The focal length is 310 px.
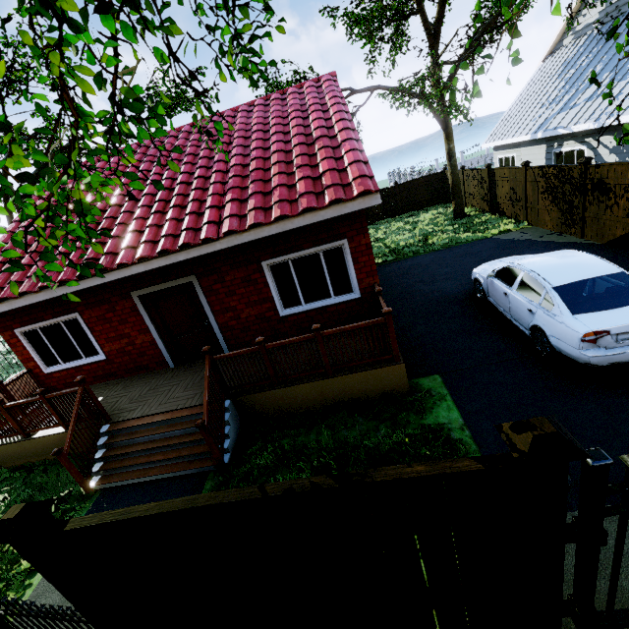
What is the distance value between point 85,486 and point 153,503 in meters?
5.17

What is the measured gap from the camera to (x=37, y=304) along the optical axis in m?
7.99

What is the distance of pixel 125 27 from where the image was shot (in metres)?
1.99

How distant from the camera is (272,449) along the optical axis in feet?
19.2

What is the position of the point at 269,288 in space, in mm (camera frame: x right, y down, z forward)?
(-1066, -621, 7496)

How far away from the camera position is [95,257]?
7.18 m

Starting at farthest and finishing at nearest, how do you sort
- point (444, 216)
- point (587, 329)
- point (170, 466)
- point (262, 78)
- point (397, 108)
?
point (444, 216)
point (397, 108)
point (170, 466)
point (587, 329)
point (262, 78)

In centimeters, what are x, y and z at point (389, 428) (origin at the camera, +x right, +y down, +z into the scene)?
(132, 201, 551)

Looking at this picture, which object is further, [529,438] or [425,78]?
[425,78]

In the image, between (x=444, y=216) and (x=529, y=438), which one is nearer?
(x=529, y=438)

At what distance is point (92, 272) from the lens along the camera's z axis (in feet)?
22.7

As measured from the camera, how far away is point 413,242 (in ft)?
48.9

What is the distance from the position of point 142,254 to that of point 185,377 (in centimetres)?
308

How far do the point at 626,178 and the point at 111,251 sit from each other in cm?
1321

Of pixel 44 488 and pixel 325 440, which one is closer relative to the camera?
pixel 325 440

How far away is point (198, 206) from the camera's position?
7211 mm

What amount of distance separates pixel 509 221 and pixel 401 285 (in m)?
7.03

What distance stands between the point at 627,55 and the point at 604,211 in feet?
28.1

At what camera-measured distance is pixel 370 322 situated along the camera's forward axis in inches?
221

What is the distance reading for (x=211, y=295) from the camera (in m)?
7.65

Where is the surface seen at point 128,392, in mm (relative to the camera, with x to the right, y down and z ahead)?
(-4666, 1957, 7879)

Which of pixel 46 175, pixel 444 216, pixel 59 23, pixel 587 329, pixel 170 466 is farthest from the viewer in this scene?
pixel 444 216

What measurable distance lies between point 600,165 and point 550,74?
32.8 feet
